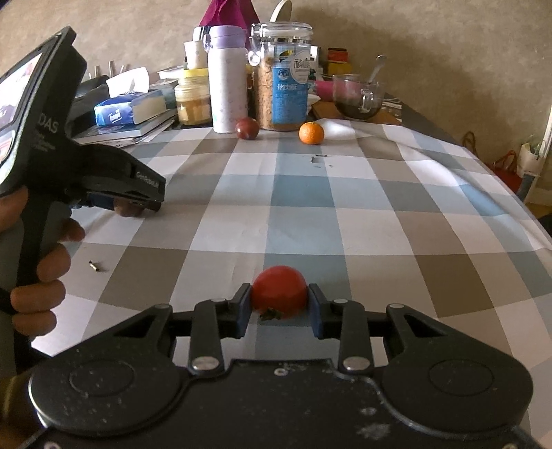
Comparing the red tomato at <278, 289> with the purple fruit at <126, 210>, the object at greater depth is the purple fruit.
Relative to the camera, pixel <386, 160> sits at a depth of 34.4 centimetres.
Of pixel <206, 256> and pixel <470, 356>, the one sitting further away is pixel <206, 256>.
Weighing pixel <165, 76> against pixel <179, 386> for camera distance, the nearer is pixel <179, 386>.
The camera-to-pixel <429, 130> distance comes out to 49.7 centimetres.
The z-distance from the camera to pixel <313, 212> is 24.6 centimetres.
